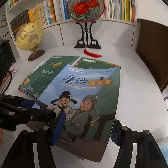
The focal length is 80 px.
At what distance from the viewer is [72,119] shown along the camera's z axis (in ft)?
0.411

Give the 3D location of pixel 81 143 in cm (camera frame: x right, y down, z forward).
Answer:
(-0.3, 8.3, 9.0)

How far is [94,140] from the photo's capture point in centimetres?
9.0

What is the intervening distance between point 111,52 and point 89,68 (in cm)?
21.2

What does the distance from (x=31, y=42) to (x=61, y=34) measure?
8.42 inches

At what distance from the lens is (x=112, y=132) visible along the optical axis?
0.076 m

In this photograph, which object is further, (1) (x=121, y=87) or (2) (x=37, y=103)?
(1) (x=121, y=87)

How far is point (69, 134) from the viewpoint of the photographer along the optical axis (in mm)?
105

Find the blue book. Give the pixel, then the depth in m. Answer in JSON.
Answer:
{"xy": [83, 98], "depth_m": 0.158}

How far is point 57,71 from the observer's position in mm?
265

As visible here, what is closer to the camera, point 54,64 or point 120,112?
point 120,112

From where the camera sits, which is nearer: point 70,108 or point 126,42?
point 70,108

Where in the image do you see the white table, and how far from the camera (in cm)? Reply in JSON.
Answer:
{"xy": [135, 90], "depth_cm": 20.9}

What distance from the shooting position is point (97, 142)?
0.085 m

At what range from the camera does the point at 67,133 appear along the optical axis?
0.351 feet

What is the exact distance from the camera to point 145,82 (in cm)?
22.7

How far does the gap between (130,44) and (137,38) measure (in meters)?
0.071

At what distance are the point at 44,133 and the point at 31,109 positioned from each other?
4.7 centimetres

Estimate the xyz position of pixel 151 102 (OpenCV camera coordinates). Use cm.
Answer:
(20.5, 5.0, 17.3)
